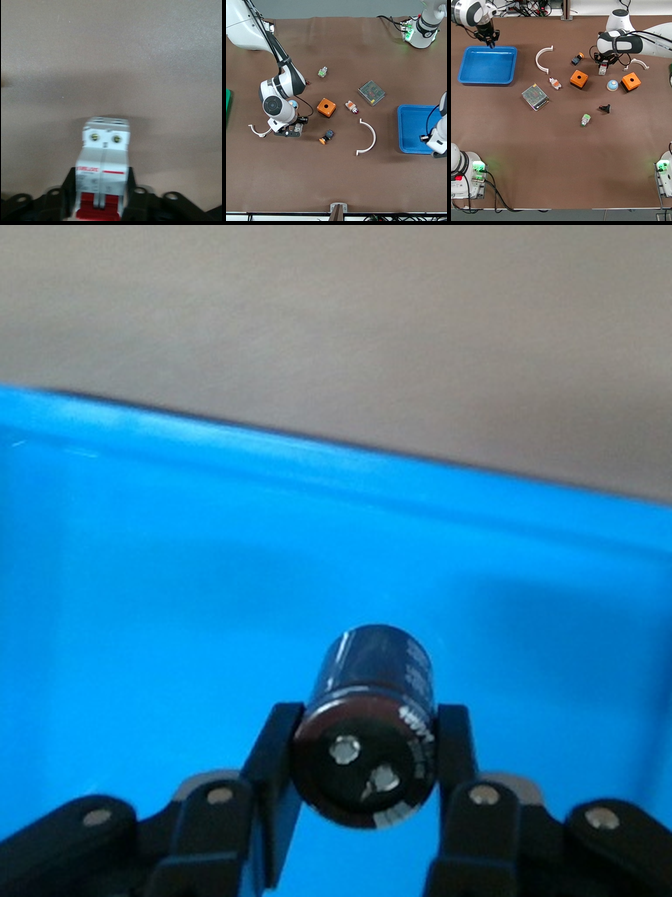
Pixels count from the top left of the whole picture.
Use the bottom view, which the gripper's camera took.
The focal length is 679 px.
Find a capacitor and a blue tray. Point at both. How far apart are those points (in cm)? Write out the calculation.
Capacitor: pixel (367, 727), depth ~ 13.6 cm
Blue tray: pixel (110, 592), depth ~ 28.3 cm
Gap across the image ~ 11.7 cm
Depth gap = 28.3 - 13.6 = 14.7 cm
Straight-line distance = sqrt(gap across the image**2 + depth gap**2) = sqrt(11.7**2 + 14.7**2) = 18.8 cm
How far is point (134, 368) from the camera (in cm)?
26.6
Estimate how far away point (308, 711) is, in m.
0.143
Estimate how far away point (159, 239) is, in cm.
25.6
